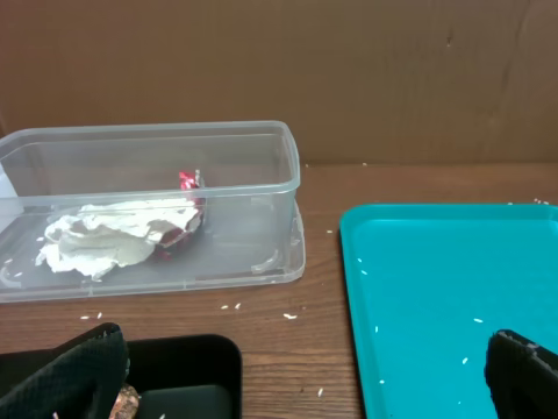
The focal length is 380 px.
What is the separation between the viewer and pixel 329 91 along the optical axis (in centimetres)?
56.5

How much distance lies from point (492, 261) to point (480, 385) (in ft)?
0.53

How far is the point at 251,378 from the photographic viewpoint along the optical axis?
0.28m

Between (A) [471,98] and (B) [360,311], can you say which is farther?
(A) [471,98]

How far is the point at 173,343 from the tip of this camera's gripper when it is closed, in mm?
185

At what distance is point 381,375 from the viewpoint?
0.27 m

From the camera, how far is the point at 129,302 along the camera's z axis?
0.35 m

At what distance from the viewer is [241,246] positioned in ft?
1.14

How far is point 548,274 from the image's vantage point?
0.35m

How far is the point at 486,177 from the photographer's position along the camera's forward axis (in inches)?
21.83

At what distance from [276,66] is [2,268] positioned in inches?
16.03

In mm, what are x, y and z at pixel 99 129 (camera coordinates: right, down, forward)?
(-210, -94, 461)

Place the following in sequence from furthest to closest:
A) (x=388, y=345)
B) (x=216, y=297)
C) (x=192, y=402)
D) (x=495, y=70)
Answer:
(x=495, y=70), (x=216, y=297), (x=388, y=345), (x=192, y=402)

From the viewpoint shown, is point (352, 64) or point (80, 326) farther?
point (352, 64)

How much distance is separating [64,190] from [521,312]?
52.8 cm

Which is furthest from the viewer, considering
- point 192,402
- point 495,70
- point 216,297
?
point 495,70

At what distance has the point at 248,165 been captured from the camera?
0.49 metres

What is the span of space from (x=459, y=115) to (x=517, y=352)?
57.4cm

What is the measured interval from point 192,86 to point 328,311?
16.01 inches

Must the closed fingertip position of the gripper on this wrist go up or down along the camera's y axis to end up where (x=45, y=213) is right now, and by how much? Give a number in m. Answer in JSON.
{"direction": "up", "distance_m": 0.031}

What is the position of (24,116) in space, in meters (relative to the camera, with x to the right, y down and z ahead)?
(-0.399, -0.146, 0.625)

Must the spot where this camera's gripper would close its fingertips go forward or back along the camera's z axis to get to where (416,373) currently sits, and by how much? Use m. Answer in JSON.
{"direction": "forward", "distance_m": 0.173}

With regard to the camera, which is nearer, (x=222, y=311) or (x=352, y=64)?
(x=222, y=311)

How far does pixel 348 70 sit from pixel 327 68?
3.1cm

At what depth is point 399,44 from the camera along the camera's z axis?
20.67 inches

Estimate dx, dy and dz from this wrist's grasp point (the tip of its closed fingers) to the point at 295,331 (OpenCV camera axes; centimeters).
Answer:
(0.8, 6.7, 21.8)

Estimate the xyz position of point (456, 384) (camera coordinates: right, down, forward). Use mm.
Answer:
(126, 125, 258)
